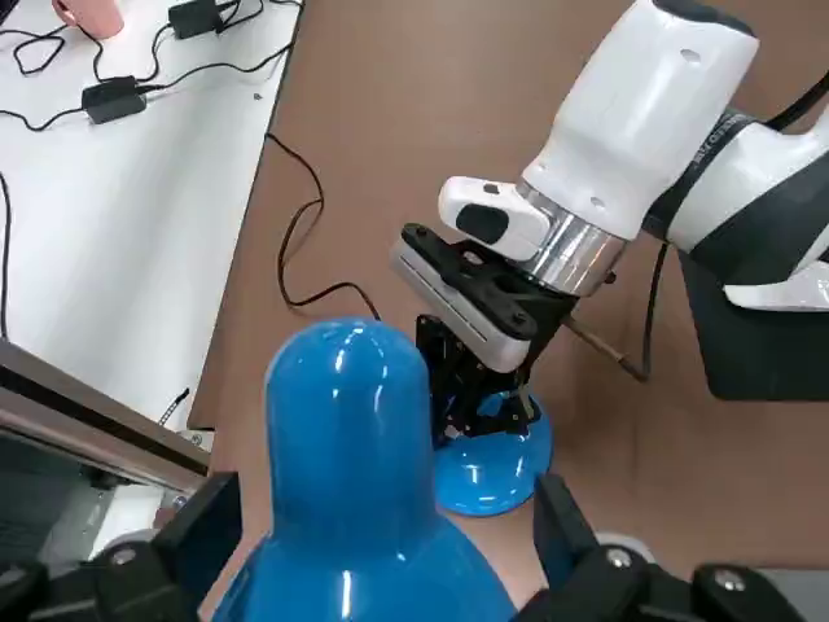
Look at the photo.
| wrist-cam vertical offset from the tool axis to the lampshade at (351, 480) | 0.8 centimeters up |
